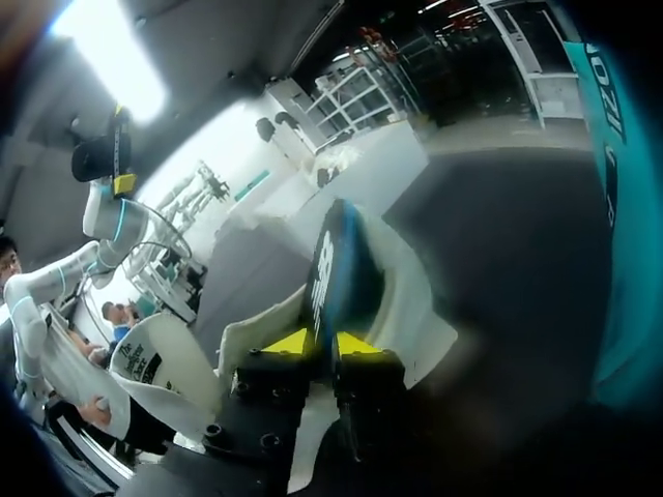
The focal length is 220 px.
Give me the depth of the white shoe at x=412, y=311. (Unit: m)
0.12 m.

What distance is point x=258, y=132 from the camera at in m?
3.93 m.

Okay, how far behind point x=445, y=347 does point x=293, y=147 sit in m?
4.18 m.

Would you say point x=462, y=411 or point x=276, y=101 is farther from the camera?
Point x=276, y=101.

